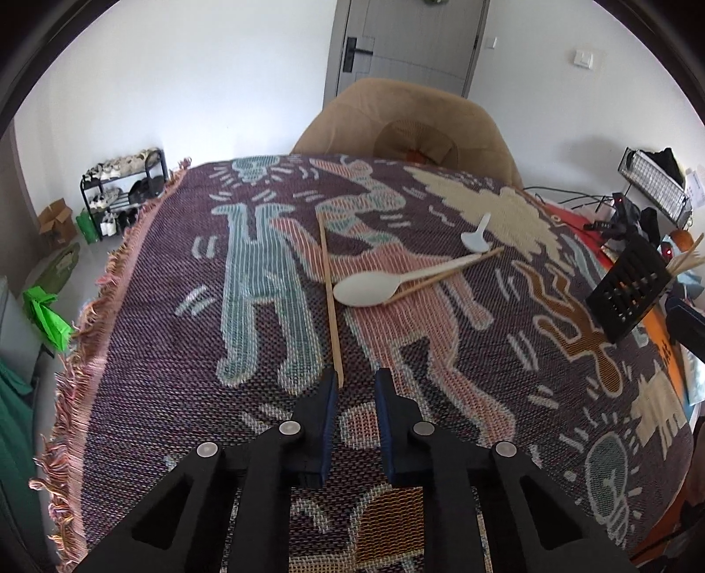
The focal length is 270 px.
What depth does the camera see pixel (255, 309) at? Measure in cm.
~18.8 centimeters
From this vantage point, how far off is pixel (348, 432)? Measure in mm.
~143 millimeters
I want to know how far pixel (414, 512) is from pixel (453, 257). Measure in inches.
~9.1 inches
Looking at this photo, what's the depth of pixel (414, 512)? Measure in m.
~0.113 meters
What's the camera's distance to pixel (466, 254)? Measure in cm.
~27.2 centimeters
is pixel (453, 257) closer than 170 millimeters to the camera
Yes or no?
No
